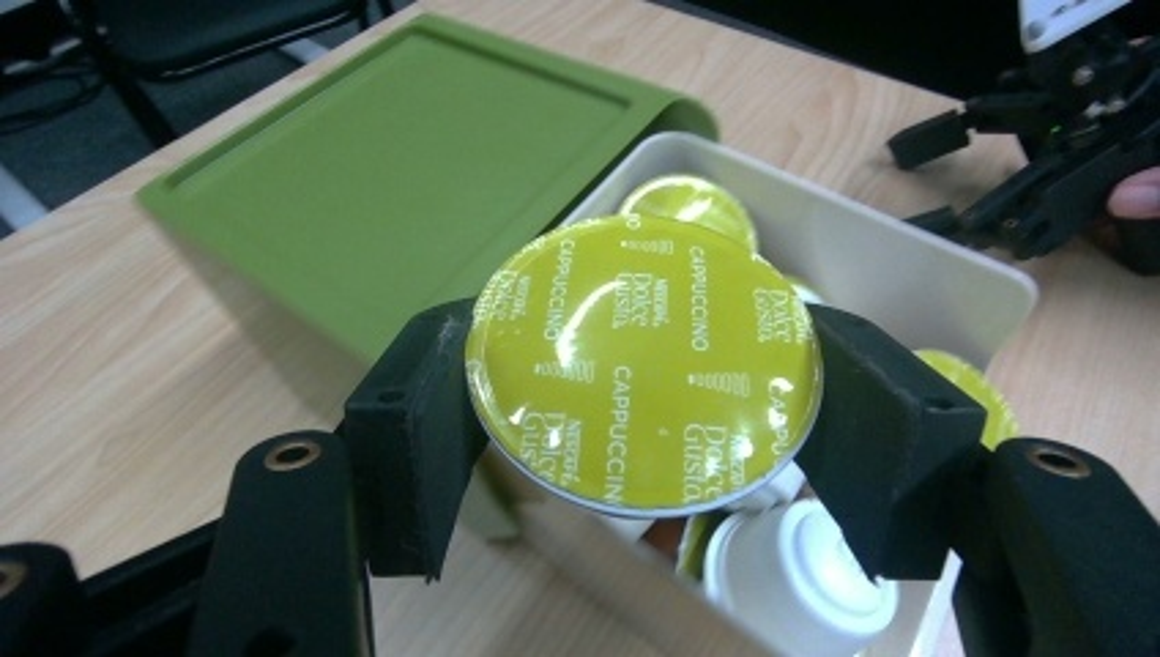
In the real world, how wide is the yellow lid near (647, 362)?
54 mm
